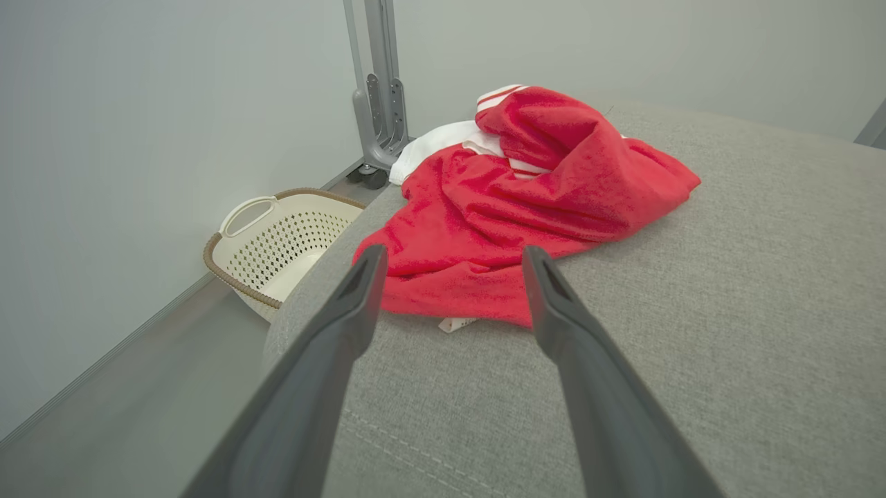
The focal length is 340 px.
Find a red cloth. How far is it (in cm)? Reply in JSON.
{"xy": [478, 213], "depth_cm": 22.7}
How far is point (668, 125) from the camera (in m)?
0.362
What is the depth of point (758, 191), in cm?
26.4
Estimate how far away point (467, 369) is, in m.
0.185
